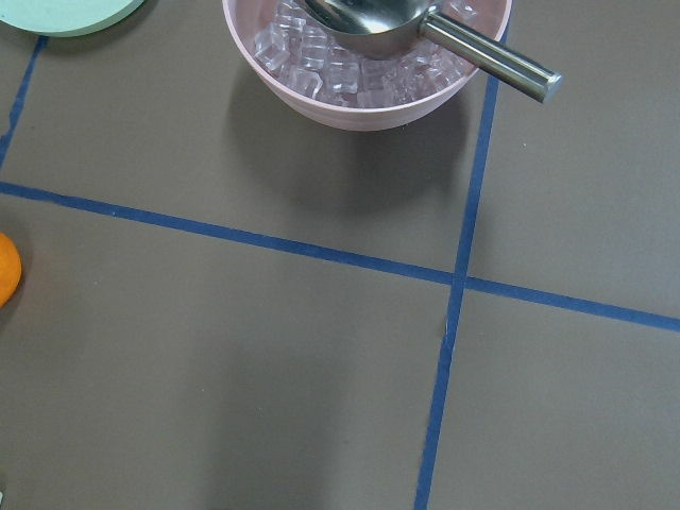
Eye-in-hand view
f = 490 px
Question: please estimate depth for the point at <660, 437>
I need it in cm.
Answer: Roughly 36.5 cm.

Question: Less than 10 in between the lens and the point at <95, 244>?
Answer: No.

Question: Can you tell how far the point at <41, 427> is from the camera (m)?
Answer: Roughly 0.376 m.

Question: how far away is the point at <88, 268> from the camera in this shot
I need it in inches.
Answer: Roughly 15.7 in.

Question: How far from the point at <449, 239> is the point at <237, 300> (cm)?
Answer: Roughly 17.7 cm.

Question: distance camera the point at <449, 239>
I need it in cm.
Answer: Roughly 39.7 cm.

